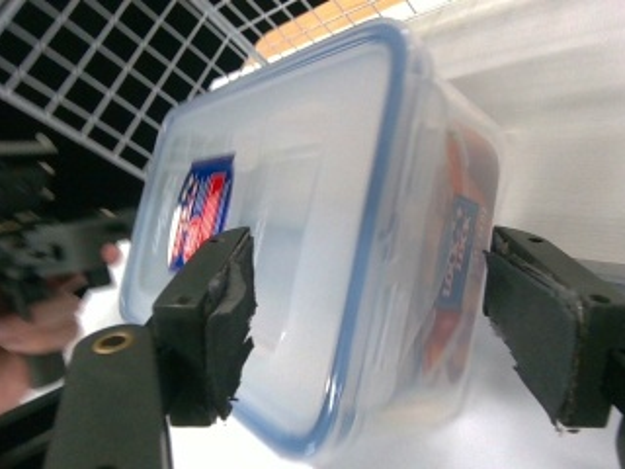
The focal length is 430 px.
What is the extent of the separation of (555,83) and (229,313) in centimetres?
16.4

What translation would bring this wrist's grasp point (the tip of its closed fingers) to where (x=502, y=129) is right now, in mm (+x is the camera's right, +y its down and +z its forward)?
(65, -50, 62)

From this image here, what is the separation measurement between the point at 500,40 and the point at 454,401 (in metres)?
0.168

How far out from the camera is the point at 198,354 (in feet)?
0.218

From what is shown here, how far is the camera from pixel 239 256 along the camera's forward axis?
8.6 cm

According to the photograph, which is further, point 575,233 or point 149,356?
point 575,233

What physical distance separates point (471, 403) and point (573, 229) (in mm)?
69

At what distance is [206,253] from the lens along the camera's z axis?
0.083 m

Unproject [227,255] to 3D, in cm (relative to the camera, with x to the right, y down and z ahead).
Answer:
(-1.6, 0.4, 8.1)

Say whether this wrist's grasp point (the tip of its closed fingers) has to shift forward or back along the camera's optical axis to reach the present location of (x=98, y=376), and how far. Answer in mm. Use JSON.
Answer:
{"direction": "back", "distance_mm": 55}

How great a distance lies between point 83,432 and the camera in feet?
0.158

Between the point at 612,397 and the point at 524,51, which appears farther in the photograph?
the point at 524,51

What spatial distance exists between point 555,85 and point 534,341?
0.134m

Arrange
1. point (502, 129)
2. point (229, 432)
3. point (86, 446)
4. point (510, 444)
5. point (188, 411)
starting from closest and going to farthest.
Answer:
point (86, 446), point (188, 411), point (510, 444), point (502, 129), point (229, 432)

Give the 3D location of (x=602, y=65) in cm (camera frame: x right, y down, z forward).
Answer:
(11.0, -6.4, 15.4)

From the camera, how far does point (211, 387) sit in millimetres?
67

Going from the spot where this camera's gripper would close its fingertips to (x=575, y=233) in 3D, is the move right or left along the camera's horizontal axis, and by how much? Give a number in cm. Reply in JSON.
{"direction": "right", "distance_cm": 7.1}

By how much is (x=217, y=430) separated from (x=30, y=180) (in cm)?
21.7

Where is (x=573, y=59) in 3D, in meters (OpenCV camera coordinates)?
(0.105, -0.071, 0.165)

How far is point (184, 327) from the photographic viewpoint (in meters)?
0.065

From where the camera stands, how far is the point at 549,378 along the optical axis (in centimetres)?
6.9

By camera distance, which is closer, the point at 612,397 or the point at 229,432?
the point at 612,397

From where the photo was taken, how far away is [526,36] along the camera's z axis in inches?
7.48

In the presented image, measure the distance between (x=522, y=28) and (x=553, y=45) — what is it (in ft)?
0.085

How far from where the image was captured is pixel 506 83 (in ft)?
0.608

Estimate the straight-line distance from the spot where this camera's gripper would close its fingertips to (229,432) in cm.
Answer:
16.5

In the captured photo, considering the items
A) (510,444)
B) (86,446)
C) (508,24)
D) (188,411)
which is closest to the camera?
(86,446)
